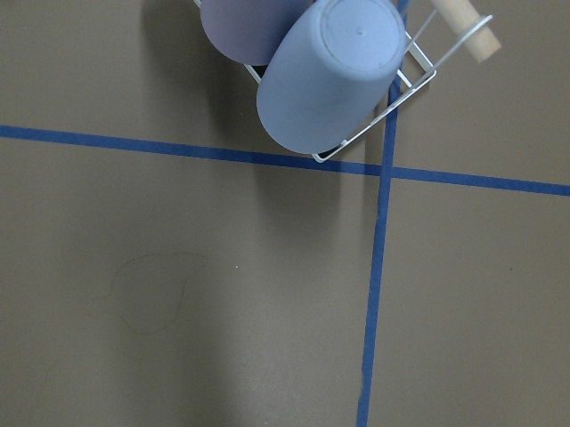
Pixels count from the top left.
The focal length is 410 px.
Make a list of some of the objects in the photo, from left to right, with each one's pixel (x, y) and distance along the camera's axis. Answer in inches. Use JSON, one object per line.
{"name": "light blue cup", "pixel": [246, 31], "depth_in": 10.6}
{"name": "light blue cup", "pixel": [340, 58], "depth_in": 8.1}
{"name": "white wire dish rack", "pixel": [429, 68], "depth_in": 14.6}

